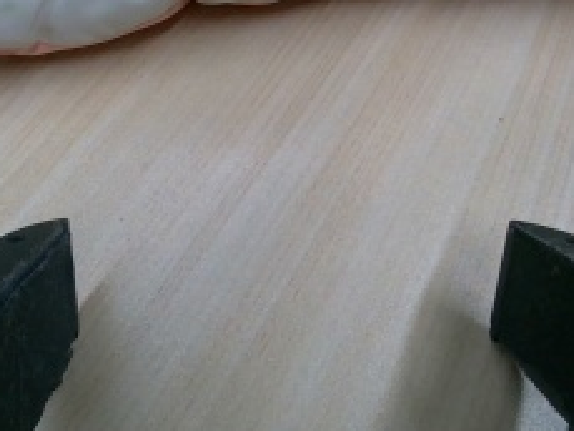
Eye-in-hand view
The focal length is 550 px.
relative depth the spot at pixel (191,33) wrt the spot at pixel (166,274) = 0.031 m.
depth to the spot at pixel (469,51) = 0.143 m.
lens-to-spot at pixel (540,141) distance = 0.131 m.
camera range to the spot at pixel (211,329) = 0.103 m.
